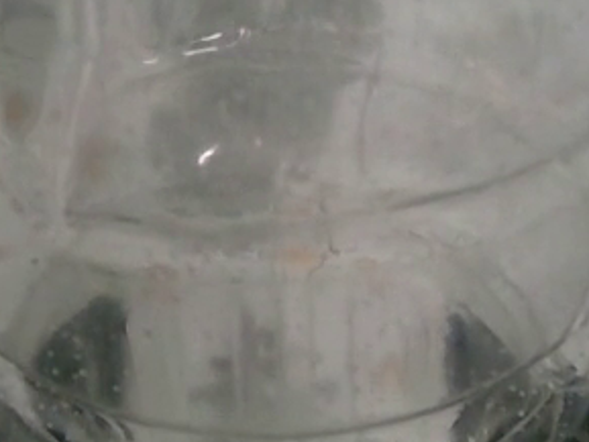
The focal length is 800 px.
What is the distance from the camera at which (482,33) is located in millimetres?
314

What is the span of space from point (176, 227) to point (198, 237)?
11mm

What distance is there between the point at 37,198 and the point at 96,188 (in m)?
0.03

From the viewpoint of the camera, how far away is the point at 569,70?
0.30m

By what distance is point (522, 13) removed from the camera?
308mm

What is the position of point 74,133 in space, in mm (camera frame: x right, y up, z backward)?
(-95, 38, -342)

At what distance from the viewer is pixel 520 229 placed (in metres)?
0.30

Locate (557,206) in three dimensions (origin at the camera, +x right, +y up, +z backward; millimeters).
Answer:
(96, 5, -294)

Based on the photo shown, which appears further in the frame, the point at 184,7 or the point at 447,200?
the point at 184,7

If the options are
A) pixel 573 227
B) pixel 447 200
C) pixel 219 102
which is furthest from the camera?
pixel 219 102

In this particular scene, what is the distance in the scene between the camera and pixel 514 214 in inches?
11.84

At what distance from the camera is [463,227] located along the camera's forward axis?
31.0 cm

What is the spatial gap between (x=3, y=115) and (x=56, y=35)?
0.04 metres

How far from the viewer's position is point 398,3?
0.32 m

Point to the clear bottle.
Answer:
(284,243)

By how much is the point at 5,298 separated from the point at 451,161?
0.634ft

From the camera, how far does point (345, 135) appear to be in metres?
0.33

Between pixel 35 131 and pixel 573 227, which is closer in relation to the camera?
pixel 573 227
